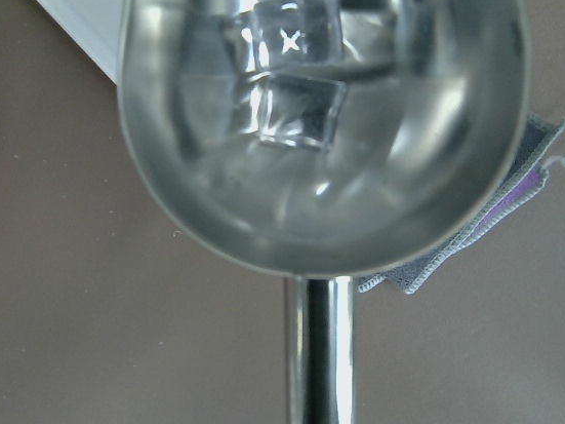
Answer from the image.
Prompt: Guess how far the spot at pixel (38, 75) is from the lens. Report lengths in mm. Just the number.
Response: 269

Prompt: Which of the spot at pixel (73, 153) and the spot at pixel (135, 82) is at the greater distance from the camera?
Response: spot at pixel (73, 153)

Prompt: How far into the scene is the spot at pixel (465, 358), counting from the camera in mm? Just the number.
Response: 313

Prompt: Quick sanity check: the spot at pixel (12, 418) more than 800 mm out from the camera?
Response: no

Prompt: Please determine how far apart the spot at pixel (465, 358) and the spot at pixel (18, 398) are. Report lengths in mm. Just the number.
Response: 302

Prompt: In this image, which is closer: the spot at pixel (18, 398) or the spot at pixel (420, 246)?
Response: spot at pixel (420, 246)

